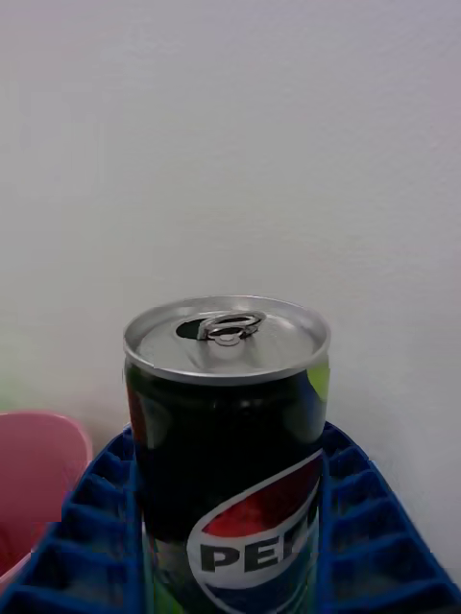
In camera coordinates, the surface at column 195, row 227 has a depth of 0.214 meters.
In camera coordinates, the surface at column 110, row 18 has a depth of 0.194 meters.
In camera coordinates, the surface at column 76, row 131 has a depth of 0.228 meters.
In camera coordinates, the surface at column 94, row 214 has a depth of 0.244 meters.
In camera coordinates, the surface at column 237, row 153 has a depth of 0.189 meters.
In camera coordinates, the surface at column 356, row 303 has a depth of 0.189 meters.
